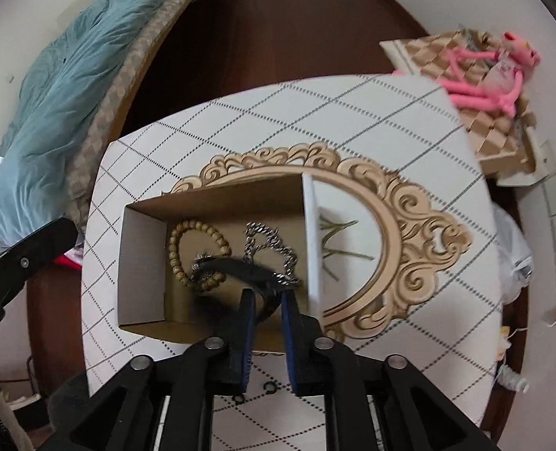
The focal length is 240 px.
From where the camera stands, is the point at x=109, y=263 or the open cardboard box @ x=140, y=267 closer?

The open cardboard box @ x=140, y=267

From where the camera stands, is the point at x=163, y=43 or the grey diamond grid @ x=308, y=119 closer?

The grey diamond grid @ x=308, y=119

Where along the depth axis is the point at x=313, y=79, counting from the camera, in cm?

About 26.5 centimeters

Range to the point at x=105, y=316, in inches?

About 10.3 inches

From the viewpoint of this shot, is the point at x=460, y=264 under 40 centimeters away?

Yes

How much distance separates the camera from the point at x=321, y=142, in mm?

About 240 millimeters

